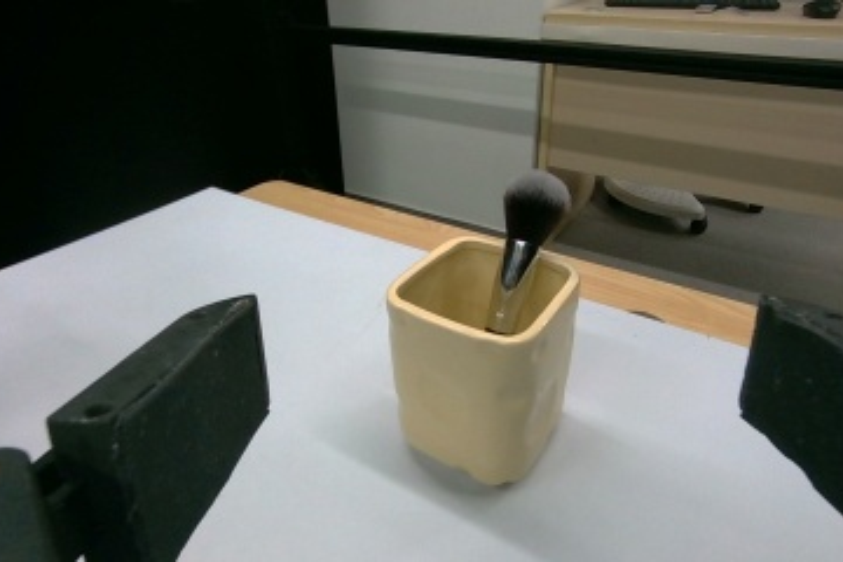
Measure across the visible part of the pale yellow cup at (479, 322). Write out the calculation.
Real span ≈ 12.5 cm
Edges: (455, 464), (493, 242)
Span in the image = √((493 - 455)² + (464 - 242)²) = 225 px
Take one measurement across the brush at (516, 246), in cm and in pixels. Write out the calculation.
Real span ≈ 7.6 cm
Edges: (489, 307), (548, 175)
Span in the image = √((548 - 489)² + (307 - 175)²) = 145 px
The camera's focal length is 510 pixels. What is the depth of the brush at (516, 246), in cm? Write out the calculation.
Depth = focal length × real span / span in the image = 510 × 7.6 / 145 = 26.7 cm
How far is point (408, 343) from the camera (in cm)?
25.0
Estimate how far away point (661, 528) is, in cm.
26.2
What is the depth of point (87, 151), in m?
1.261
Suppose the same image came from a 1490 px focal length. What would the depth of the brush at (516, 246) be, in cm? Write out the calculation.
Depth = focal length × real span / span in the image = 1490 × 7.6 / 145 = 78.1 cm
